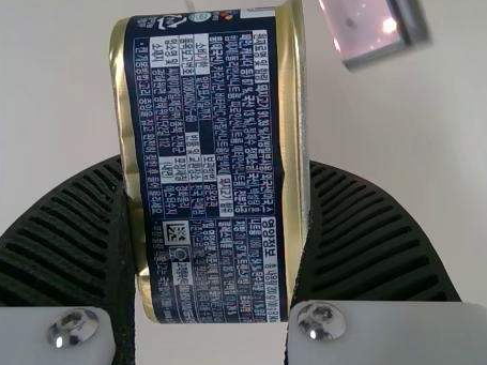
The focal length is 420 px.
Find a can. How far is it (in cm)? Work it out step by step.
Position in the image: (208, 84)
Edges: (204, 12), (229, 321)
Size in the image = √((229 − 204)² + (321 − 12)²) = 310 px
Real size ≈ 7.7 cm
Depth = focal length × real size / size in the image = 420 × 7.7 / 310 = 10.4 cm
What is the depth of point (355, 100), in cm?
23.4
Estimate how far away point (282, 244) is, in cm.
10.3
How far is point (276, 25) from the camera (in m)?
0.094
